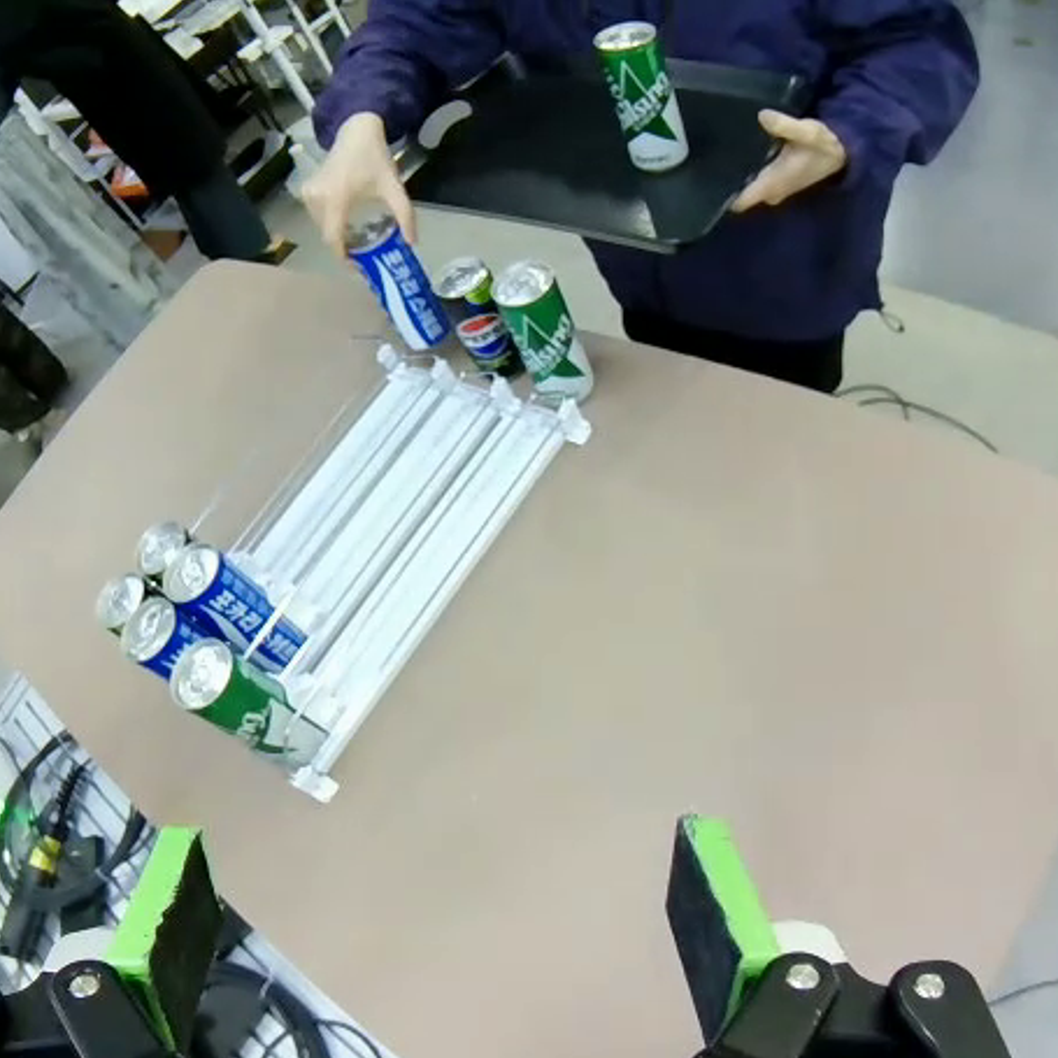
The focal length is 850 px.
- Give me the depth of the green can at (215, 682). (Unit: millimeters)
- Maybe 547 mm.
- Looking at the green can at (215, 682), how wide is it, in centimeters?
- Looks like 5 cm.
